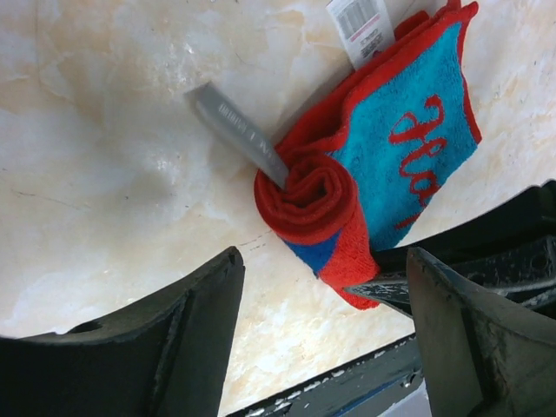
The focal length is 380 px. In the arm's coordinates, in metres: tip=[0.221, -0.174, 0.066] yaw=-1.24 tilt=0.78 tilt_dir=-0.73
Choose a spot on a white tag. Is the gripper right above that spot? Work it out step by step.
White tag: pixel (360, 16)
Where the gripper would land: (286, 230)
Gap right in the picture ≈ 0.069 m
Gap up in the picture ≈ 0.081 m
Picture right, in the arm's axes = (cos(yaw), sin(yaw)) = (cos(-1.24), sin(-1.24)) = (0.325, -0.946)
Picture up, in the arm's axes = (-sin(yaw), cos(yaw)) = (0.946, 0.325)
Move = gap right * picture right + gap up * picture up = 0.069 * (0.325, -0.946) + 0.081 * (0.946, 0.325) = (0.099, -0.039) m
New position = tip + move = (0.221, -0.174) + (0.099, -0.039) = (0.320, -0.213) m
Distance to move = sqrt(0.099^2 + (-0.039)^2) = 0.106 m
Lined up (within 0.02 m)? 0.106 >= 0.02, so no
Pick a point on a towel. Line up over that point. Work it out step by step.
Towel: pixel (373, 151)
Where the gripper would land: (286, 230)
Gap right in the picture ≈ 0.072 m
Gap up in the picture ≈ 0.013 m
Picture right, in the arm's axes = (cos(yaw), sin(yaw)) = (cos(-1.24), sin(-1.24)) = (0.325, -0.946)
Picture up, in the arm's axes = (-sin(yaw), cos(yaw)) = (0.946, 0.325)
Move = gap right * picture right + gap up * picture up = 0.072 * (0.325, -0.946) + 0.013 * (0.946, 0.325) = (0.036, -0.064) m
New position = tip + move = (0.221, -0.174) + (0.036, -0.064) = (0.257, -0.238) m
Distance to move = sqrt(0.036^2 + (-0.064)^2) = 0.073 m
Lined up before the move (within 0.02 m)? 0.073 >= 0.02, so no
